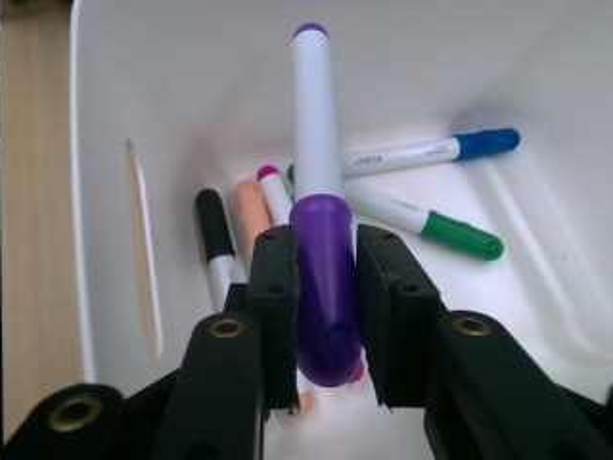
Q1. Determine the additional camera distance of the blue-capped marker at x=430, y=152 over the point at x=209, y=115.
1) 0.02 m
2) 0.05 m
3) 0.03 m
A1. 2

Q2. Determine the additional camera distance of the point at x=165, y=31 over the purple marker at x=320, y=238.
1) 0.22 m
2) 0.12 m
3) 0.07 m
A2. 3

Q3. what depth is the point at x=420, y=127 at
1) 0.80 m
2) 0.28 m
3) 0.47 m
4) 1.36 m
A3. 2

